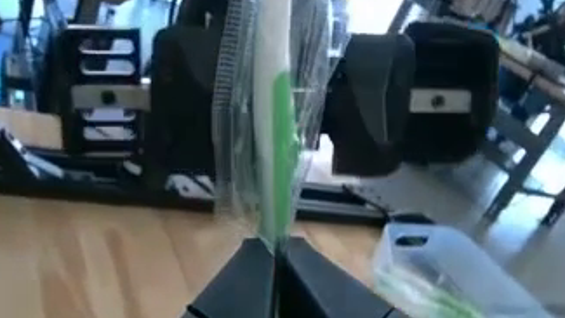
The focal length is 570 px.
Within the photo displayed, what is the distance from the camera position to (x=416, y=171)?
361.2 cm

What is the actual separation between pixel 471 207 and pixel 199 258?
10.205 feet

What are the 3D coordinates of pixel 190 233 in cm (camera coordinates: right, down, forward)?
(-10.3, 8.3, 62.0)

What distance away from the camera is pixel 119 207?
1.993 feet

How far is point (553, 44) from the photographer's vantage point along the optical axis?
384.8cm

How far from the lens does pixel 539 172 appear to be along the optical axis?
146.06 inches

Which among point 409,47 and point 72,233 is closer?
point 409,47

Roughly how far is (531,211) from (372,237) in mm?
3363

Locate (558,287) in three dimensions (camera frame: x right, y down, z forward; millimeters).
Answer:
(1376, 647, 2943)

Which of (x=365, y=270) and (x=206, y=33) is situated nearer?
(x=206, y=33)

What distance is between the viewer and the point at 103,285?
0.494 meters

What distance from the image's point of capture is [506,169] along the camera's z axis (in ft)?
11.678

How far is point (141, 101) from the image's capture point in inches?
9.20

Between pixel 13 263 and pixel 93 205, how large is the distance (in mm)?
131

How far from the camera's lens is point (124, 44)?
0.237m

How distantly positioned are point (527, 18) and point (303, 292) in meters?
4.431

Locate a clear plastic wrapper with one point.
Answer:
(270, 124)

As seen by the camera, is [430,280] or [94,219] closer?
[94,219]
